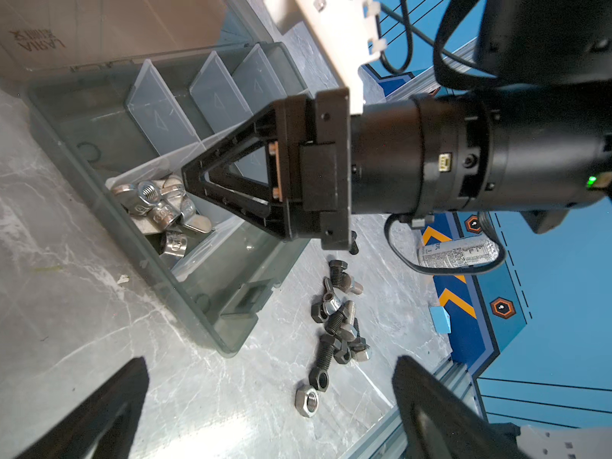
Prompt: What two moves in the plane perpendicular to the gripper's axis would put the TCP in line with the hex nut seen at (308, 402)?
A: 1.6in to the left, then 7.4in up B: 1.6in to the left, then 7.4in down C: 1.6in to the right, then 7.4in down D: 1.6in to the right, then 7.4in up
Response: C

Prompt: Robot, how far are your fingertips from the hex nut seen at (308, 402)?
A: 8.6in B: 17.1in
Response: A

